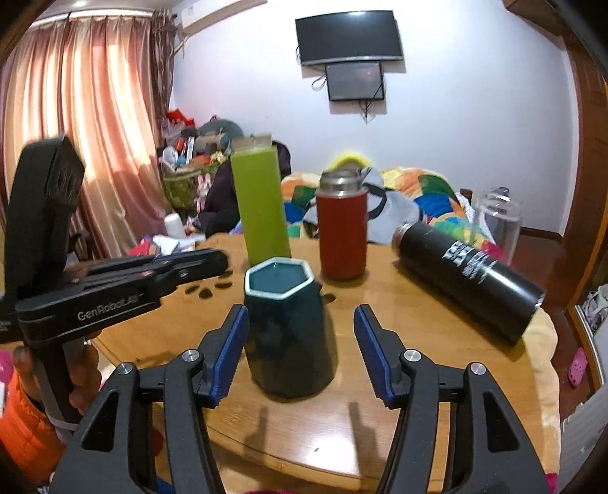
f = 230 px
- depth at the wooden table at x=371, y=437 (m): 0.118
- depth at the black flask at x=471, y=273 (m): 0.187
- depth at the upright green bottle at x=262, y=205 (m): 0.297
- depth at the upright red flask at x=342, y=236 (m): 0.262
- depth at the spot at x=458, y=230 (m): 0.498
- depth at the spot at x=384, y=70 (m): 1.216
